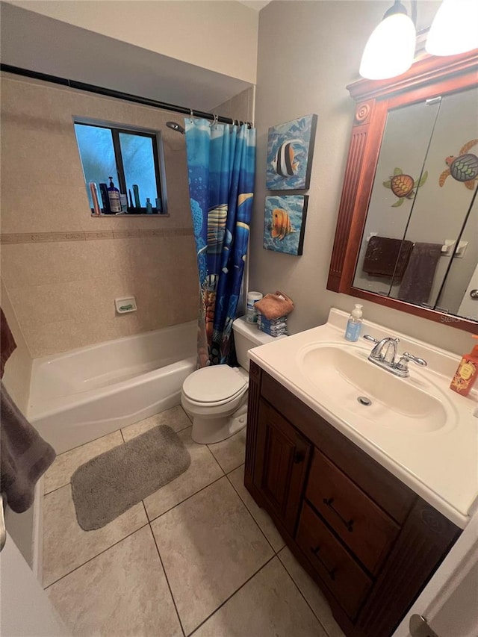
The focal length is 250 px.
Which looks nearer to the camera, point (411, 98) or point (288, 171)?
point (411, 98)

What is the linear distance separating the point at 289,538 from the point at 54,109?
259cm

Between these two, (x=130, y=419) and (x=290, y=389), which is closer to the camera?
(x=290, y=389)

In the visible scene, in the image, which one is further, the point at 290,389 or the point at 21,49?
the point at 21,49

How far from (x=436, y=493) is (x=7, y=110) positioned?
246 cm

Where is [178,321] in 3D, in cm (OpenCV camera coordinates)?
(-58, 3, 244)

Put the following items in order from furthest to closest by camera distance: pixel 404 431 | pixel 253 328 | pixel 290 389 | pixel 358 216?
pixel 253 328, pixel 358 216, pixel 290 389, pixel 404 431

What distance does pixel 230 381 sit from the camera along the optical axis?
60.4 inches

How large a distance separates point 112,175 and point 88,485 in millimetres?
2064

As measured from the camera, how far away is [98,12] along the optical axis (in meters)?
0.99

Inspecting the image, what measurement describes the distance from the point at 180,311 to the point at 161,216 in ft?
2.75

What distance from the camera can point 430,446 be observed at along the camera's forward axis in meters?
0.63

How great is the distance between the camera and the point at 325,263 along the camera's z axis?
127 cm

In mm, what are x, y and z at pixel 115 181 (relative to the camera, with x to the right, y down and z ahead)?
(-938, -1043, 1914)

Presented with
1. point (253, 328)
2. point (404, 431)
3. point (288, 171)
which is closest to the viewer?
point (404, 431)

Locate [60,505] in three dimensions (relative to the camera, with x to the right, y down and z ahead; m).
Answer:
(-0.90, 0.95, 1.28)

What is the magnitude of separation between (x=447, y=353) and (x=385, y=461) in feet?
1.76

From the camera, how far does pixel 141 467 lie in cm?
146

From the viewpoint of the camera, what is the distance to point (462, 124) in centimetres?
78

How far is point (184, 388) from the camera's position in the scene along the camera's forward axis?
1.47 metres

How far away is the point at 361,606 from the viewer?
80 cm

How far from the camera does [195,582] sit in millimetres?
1040

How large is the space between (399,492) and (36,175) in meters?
2.30
